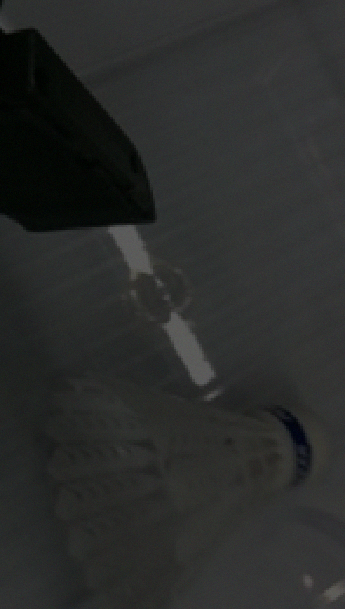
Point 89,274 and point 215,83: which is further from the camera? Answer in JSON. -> {"answer": "point 215,83"}
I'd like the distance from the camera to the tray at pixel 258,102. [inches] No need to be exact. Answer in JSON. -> {"answer_in": 9}
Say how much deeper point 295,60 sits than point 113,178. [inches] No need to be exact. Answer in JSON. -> {"answer_in": 5}
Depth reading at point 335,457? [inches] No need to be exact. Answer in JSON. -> {"answer_in": 8}
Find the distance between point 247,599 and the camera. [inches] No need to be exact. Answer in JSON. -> {"answer_in": 7}
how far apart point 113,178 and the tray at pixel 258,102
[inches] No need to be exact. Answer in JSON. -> {"answer_in": 6}
